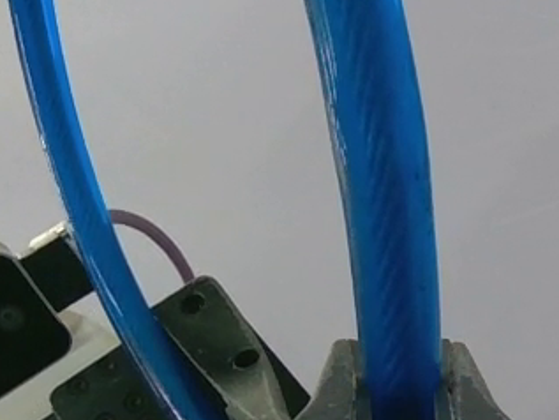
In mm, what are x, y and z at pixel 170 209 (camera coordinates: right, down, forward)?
(-95, 0, 717)

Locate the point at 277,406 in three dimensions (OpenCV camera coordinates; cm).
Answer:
(0.0, 5.0, 19.4)

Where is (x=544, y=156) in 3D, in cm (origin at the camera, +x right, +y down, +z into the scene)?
(22.3, -4.6, 62.1)

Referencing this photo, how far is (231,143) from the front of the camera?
0.699 m

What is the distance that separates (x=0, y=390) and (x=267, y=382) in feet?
0.327

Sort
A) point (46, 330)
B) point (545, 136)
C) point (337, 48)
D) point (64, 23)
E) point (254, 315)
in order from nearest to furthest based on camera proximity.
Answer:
1. point (337, 48)
2. point (46, 330)
3. point (545, 136)
4. point (254, 315)
5. point (64, 23)

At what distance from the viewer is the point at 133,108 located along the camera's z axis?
72.5cm

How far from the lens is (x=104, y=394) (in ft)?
0.768

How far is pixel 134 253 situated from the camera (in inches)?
28.64

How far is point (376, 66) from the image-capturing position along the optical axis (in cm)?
10.0

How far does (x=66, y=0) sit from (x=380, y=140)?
27.17 inches

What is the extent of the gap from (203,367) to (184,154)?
0.508m

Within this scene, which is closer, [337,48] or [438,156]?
[337,48]

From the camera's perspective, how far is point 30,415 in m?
0.250

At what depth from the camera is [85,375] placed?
23.8cm

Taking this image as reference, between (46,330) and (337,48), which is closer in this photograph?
(337,48)

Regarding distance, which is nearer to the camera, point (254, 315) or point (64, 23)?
point (254, 315)

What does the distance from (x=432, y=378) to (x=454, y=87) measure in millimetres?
562

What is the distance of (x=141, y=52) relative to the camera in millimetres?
721

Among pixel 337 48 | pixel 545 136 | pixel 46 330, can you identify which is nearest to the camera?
pixel 337 48

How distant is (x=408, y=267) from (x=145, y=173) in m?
0.634

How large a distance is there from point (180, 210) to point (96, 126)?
0.109 meters

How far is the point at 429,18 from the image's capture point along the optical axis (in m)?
0.648
